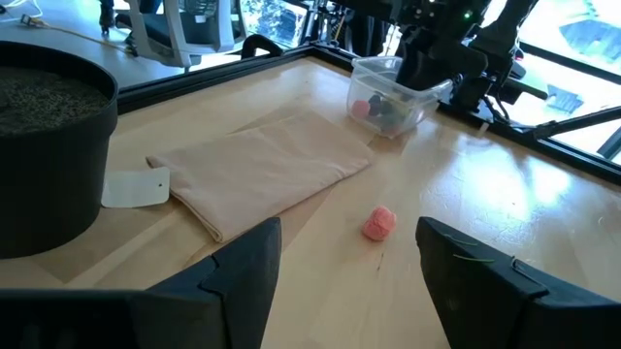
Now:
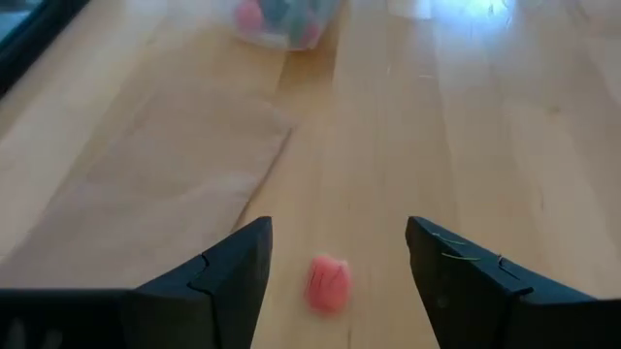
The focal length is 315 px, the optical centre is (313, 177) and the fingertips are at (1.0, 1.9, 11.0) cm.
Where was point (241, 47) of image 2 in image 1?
[351, 121]
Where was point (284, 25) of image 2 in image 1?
[380, 121]
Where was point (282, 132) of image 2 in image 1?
[368, 159]
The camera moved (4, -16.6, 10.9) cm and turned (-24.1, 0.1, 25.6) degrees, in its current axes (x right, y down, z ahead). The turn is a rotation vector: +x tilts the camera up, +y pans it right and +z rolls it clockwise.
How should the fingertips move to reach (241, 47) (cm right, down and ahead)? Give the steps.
Same point in image 1: (351, 121)
Lens distortion: small
Without the rotation = (351, 121) rotated by (24.1, -0.1, -25.6) degrees = (291, -46)
Shift in y = -46 - 47 = -93 px
Pixels from centre = -46 - 177 = -223 px
Depth = (focal length · move down - pixels from centre · move ahead) / shift = (315 · (-16.6) - (-223) · 10.9) / (-93) = (-5229 - (-2430.7)) / (-93) = -2798.3 / (-93) = 30.1 cm
Right of the camera = (x - centre x) · depth / focal length = (241 - 313) · 30.1 / 315 = -6.9 cm
Down from the camera = (y - centre y) · depth / focal length = (47 - 177) · 30.1 / 315 = -12.4 cm
Offset = (right, down, depth) - fingertips = (-6.9, -12.4, 30.1) - (1.0, 1.9, 11.0) = (-7.9, -14.3, 19.1) cm
Between the fingers? no
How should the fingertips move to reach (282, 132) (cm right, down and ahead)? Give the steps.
Same point in image 1: (368, 159)
Lens distortion: small
Without the rotation = (368, 159) rotated by (24.1, -0.1, -25.6) degrees = (328, -8)
Shift in y = -8 - 132 = -140 px
Pixels from centre = -8 - 177 = -185 px
Depth = (focal length · move down - pixels from centre · move ahead) / shift = (315 · (-16.6) - (-185) · 10.9) / (-140) = (-5229 - (-2016.5)) / (-140) = -3212.5 / (-140) = 22.9 cm
Right of the camera = (x - centre x) · depth / focal length = (282 - 313) · 22.9 / 315 = -2.3 cm
Down from the camera = (y - centre y) · depth / focal length = (132 - 177) · 22.9 / 315 = -3.3 cm
Offset = (right, down, depth) - fingertips = (-2.3, -3.3, 22.9) - (1.0, 1.9, 11.0) = (-3.3, -5.2, 11.9) cm
Between the fingers? no
